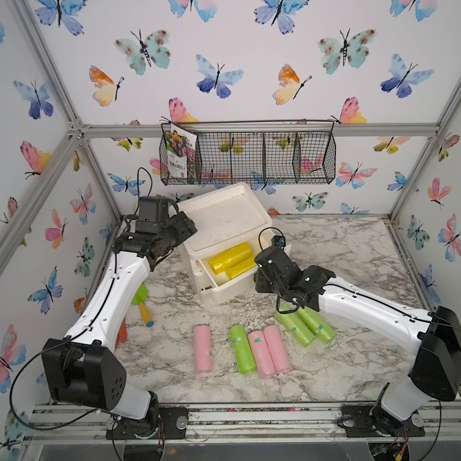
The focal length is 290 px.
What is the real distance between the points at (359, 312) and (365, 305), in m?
0.02
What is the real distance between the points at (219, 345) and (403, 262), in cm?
76.1
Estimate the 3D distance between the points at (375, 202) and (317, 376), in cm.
76.3
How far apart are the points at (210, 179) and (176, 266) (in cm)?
36.1
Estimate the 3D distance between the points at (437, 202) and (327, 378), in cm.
70.1
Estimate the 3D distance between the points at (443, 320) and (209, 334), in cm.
62.0
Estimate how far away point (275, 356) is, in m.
0.83
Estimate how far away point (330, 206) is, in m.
1.24
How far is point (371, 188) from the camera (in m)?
1.16
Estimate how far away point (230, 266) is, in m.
0.84
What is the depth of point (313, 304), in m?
0.56
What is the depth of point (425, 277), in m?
1.07
